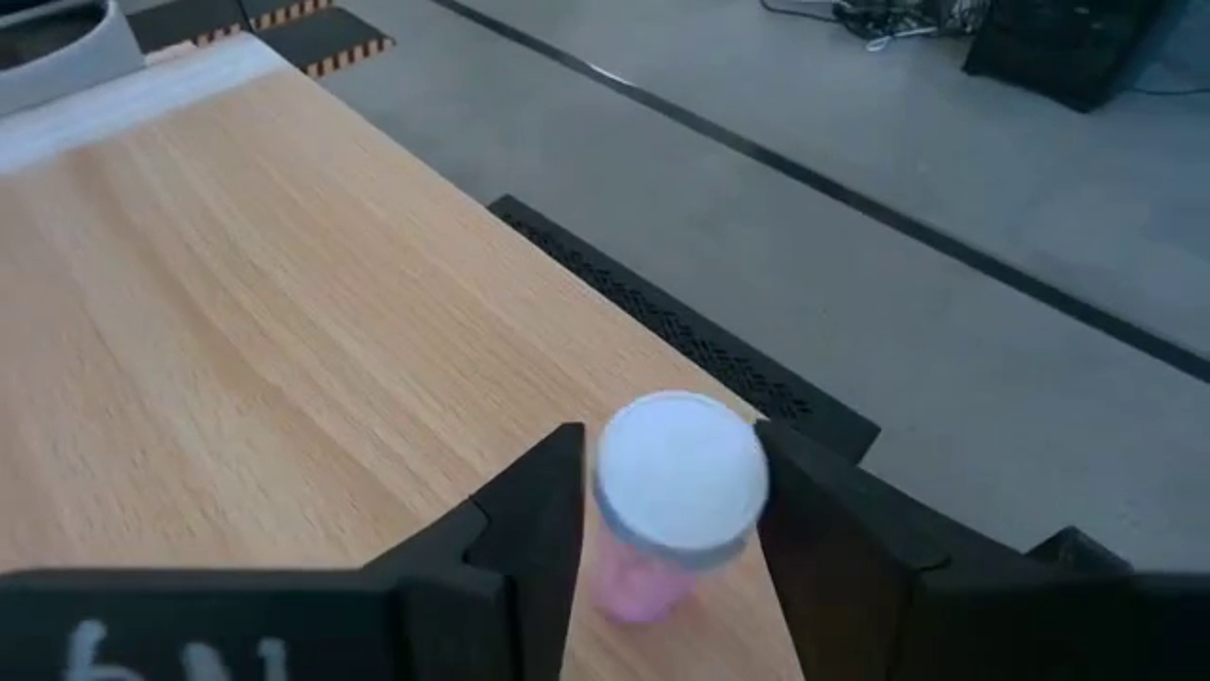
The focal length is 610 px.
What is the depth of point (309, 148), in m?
0.260
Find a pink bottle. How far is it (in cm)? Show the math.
Location: (683, 470)
Edges: (599, 504), (759, 510)
Size in pixels = √((759 - 599)² + (510 - 504)²) = 160 px
Real size ≈ 2.4 cm
Distance from the camera = focal length × real size / size in pixels = 610 × 2.4 / 160 = 9.2 cm
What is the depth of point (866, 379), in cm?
135.5
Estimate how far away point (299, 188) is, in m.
0.244
